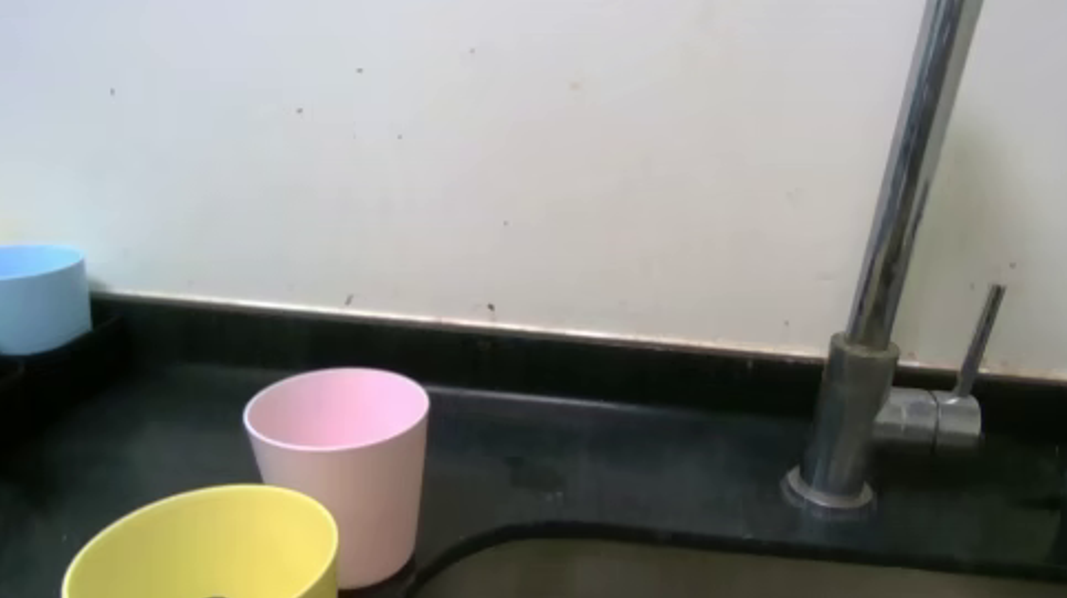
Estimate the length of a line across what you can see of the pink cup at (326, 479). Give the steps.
Physical span ≈ 6.4 cm
Endpoints: (263, 479), (420, 479)
Span in the image = 420 - 263 = 157 px
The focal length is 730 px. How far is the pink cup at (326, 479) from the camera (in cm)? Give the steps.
Distance = focal length · physical span / span in the image = 730 · 6.4 / 157 = 29.8 cm
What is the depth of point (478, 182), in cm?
46.2
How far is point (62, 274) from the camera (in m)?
0.444
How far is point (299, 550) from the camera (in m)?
0.259
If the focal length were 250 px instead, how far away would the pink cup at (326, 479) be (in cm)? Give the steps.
Distance = focal length · physical span / span in the image = 250 · 6.4 / 157 = 10.2 cm
